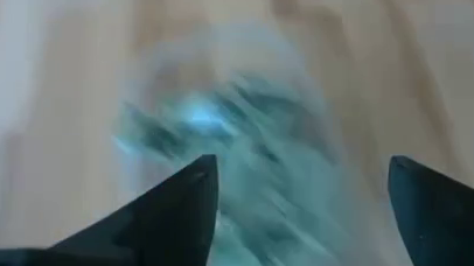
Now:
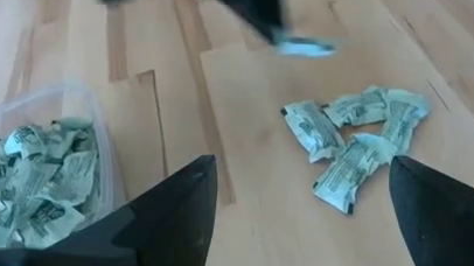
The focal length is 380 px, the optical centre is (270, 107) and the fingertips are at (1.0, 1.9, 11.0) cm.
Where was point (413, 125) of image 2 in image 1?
out of view
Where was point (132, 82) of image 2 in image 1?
[309, 22]
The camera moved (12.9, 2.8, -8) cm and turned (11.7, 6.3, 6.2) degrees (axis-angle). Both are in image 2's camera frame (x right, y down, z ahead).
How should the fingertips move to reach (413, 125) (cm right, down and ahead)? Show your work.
In image 1: out of view, so can't triangulate
Depth by eye ~ 25.9 cm
Right of the camera = (x - centre x) * depth / focal length = (413 - 270) * 25.9 / 380 = 9.7 cm
Down from the camera = (y - centre y) * depth / focal length = (125 - 107) * 25.9 / 380 = 1.2 cm
Offset = (right, down, depth) - fingertips = (9.7, 1.2, 25.9) - (1.0, 1.9, 11.0) = (8.7, -0.7, 14.9) cm
Between the fingers? no
